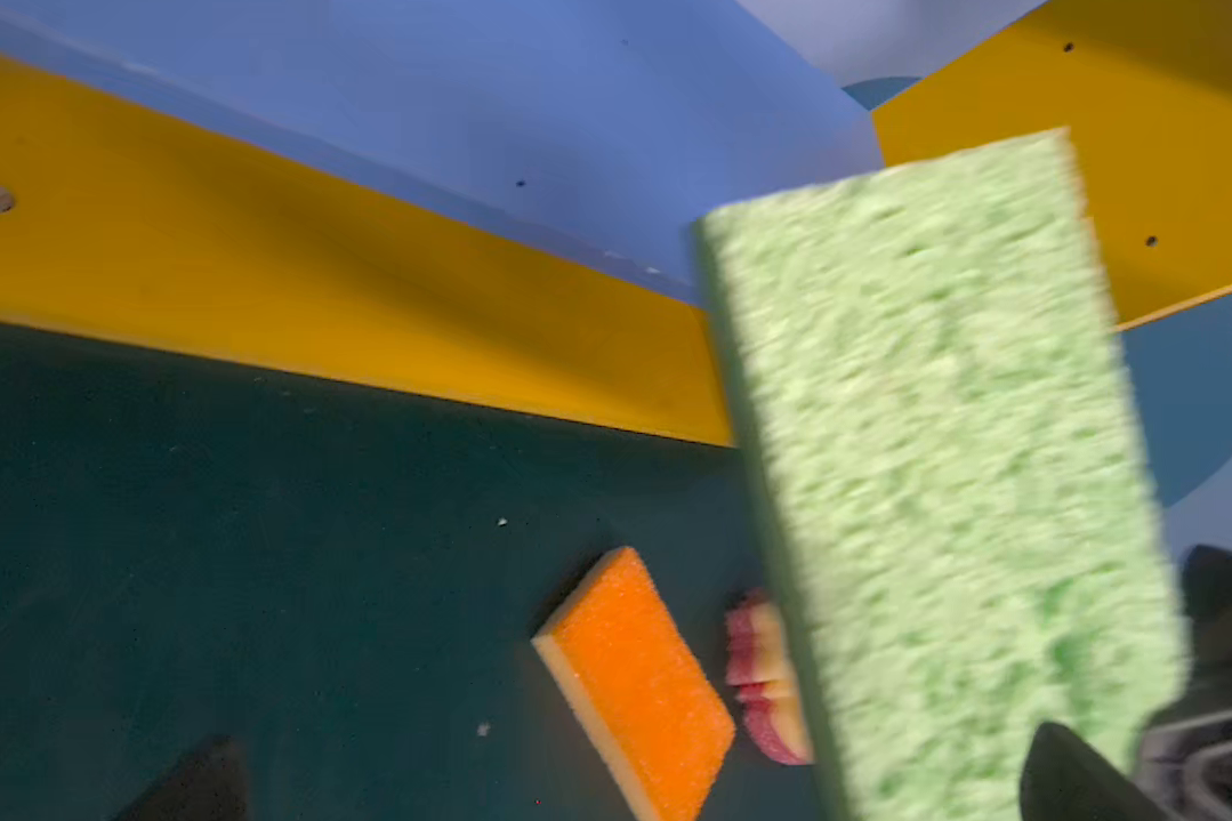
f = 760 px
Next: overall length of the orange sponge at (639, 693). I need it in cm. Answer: 11.9 centimetres
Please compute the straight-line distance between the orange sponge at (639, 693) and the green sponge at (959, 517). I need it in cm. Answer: 28.5 centimetres
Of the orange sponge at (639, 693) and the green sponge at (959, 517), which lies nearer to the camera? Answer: the green sponge
